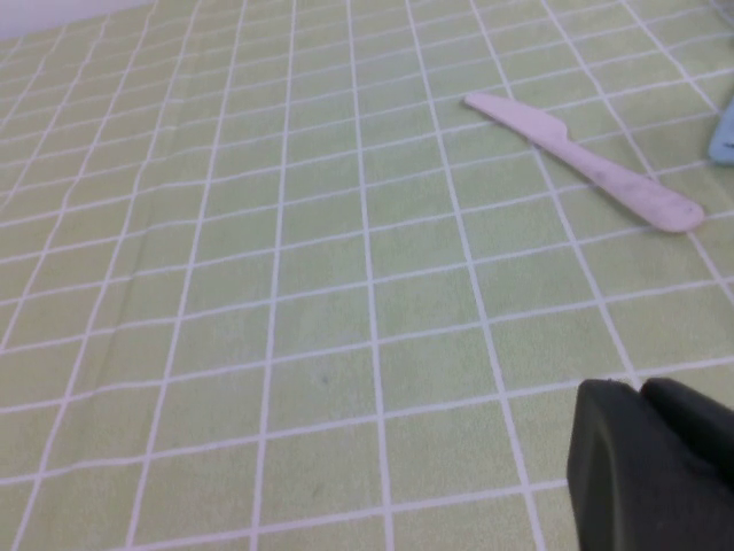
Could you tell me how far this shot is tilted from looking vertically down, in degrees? 49
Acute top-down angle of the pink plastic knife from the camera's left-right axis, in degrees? 65
